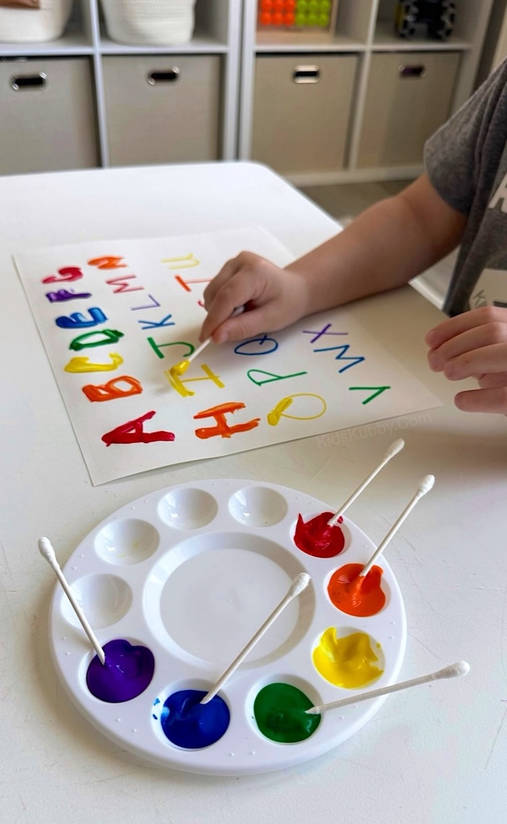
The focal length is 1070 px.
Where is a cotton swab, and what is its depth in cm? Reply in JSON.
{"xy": [394, 687], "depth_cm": 47.3}
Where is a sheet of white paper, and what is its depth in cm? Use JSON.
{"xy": [219, 382], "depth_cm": 67.8}
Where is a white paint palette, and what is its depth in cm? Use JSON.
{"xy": [211, 616], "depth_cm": 51.5}
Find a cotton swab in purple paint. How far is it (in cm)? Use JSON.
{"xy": [69, 594], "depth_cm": 48.5}
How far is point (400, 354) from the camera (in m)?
0.71
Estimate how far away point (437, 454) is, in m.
0.63
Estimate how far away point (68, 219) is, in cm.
88.2
